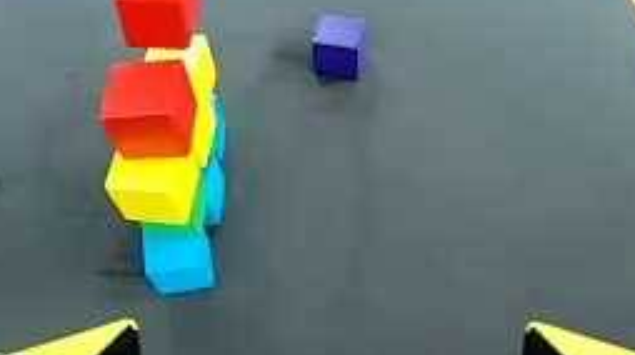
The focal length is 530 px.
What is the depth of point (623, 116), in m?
0.329
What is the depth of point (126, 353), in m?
0.095
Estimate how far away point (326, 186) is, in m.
0.307
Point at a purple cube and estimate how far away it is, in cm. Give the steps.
Position in the image: (341, 33)
Edges: (338, 16), (338, 78)
Size in pixels = 78 - 16 = 62 px
Physical size ≈ 4.2 cm
Depth = focal length × physical size / size in pixels = 530 × 4.2 / 62 = 35.9 cm
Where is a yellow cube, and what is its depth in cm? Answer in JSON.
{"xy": [151, 191], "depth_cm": 20.6}
